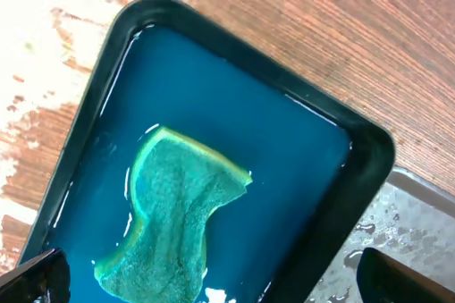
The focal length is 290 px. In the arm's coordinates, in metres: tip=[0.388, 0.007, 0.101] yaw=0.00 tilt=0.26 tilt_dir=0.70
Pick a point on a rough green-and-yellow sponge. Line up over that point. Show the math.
Rough green-and-yellow sponge: pixel (187, 181)
Where the gripper would land: (185, 181)
Offset right in the image ≈ 0.001 m
Offset up in the image ≈ 0.000 m
Image right, in the arm's axes = (cos(yaw), sin(yaw)) = (cos(0.00), sin(0.00)) = (1.000, 0.000)
Image up, in the arm's axes = (-sin(yaw), cos(yaw)) = (0.000, 1.000)
Move = offset right · image right + offset up · image up = 0.001 · (1.000, 0.000) + 0.000 · (0.000, 1.000) = (0.001, 0.000) m
Goal = tip + move = (0.388, 0.007) + (0.001, 0.000) = (0.389, 0.007) m
Distance to move = √(0.001² + 0.000²) = 0.001 m
Lined up before moving (within 0.02 m)? 0.001 < 0.02, so yes
